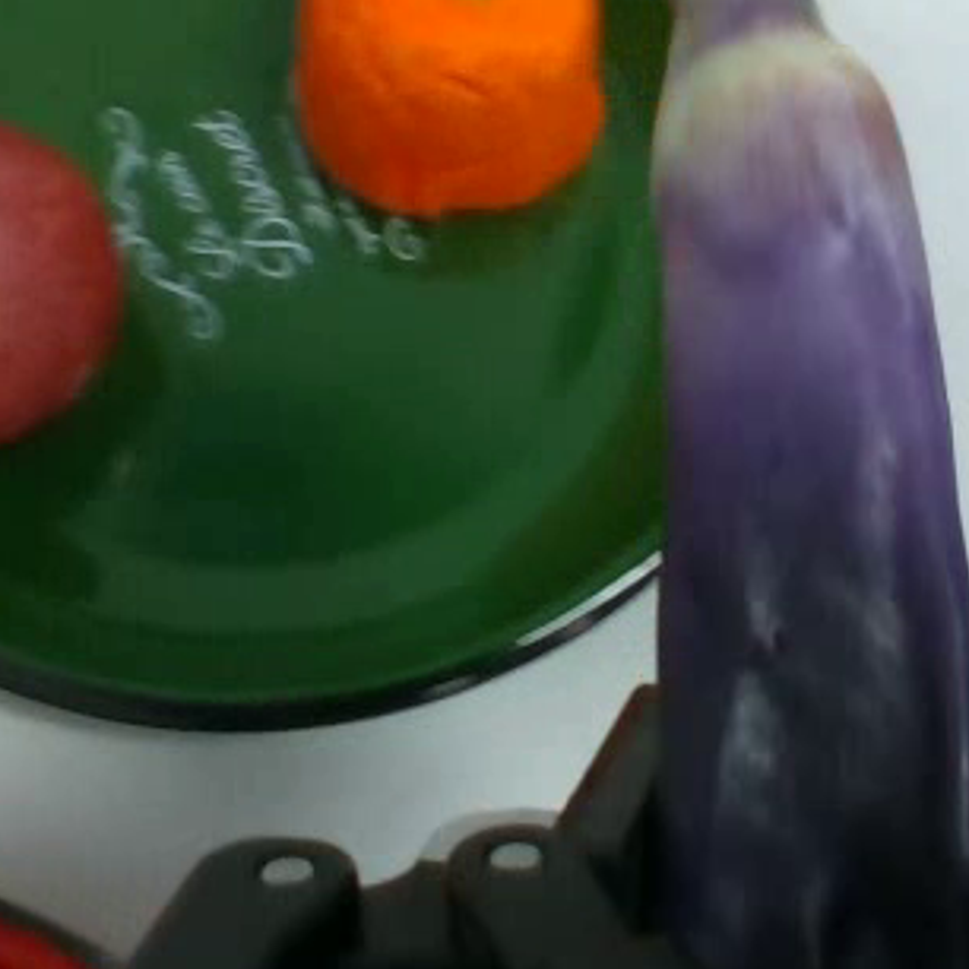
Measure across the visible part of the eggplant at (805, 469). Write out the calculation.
Physical size ≈ 2.4 cm
Endpoints: (669, 477), (951, 462)
Size in pixels = √((951 - 669)² + (477 - 462)²) = 282 px
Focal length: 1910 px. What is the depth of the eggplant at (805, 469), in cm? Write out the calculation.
Distance = focal length · physical size / size in pixels = 1910 · 2.4 / 282 = 16.3 cm
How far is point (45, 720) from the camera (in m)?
0.34
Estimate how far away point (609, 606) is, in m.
0.34
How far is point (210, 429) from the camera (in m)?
0.35
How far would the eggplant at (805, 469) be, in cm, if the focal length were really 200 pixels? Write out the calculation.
Distance = focal length · physical size / size in pixels = 200 · 2.4 / 282 = 1.7 cm
